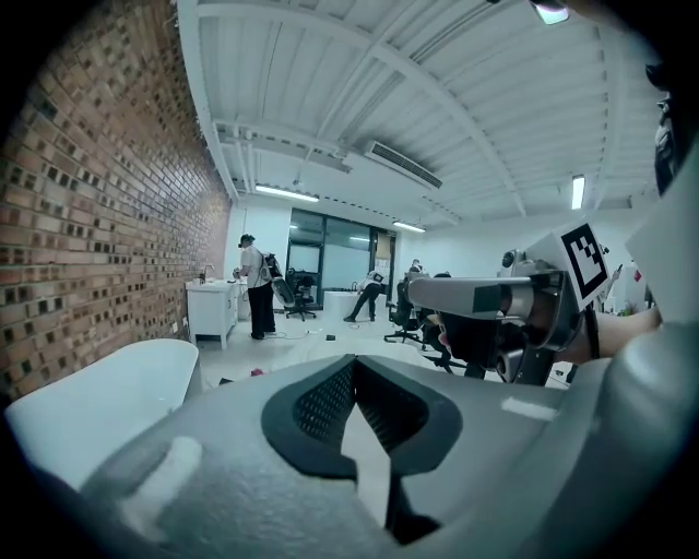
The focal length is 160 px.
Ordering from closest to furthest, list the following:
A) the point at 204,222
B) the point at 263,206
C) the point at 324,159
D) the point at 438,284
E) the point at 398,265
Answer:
the point at 438,284 < the point at 204,222 < the point at 324,159 < the point at 263,206 < the point at 398,265

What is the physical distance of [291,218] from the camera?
12.163 ft

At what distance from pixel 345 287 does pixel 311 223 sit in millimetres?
1928

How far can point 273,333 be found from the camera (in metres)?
2.411

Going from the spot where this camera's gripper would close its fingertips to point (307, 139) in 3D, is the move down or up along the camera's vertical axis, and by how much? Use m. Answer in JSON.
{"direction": "up", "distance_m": 1.646}

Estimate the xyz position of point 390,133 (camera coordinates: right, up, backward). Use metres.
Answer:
(0.484, 1.753, -1.638)

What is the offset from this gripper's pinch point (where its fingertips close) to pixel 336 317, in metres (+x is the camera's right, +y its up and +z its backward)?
(-0.309, -0.831, -3.294)

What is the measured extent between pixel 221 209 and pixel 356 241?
336.3 centimetres

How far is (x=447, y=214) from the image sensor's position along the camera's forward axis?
143.01 inches

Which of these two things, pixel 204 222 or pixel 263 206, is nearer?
pixel 204 222

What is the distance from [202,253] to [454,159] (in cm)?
377.0

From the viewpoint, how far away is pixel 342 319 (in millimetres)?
3460

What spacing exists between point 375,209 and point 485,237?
9.603 feet

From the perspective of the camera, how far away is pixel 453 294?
11.2cm

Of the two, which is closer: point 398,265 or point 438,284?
point 438,284

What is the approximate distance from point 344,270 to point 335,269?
264mm

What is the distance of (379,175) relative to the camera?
6.921 feet

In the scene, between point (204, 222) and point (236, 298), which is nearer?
point (204, 222)

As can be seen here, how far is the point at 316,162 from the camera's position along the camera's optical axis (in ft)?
6.870

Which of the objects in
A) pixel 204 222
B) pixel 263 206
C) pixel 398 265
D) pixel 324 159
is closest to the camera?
pixel 204 222

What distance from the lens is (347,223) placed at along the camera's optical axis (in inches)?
176.69

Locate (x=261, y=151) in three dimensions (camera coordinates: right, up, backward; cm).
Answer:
(-121.6, 168.8, -176.1)

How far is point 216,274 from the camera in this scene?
244.2cm

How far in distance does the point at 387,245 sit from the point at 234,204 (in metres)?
3.975

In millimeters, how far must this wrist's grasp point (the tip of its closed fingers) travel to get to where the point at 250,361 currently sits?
2057

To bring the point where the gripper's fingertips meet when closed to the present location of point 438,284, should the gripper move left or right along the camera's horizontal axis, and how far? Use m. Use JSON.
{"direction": "right", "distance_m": 0.061}

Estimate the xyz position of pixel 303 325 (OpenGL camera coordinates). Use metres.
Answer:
(-0.894, -0.942, -2.925)
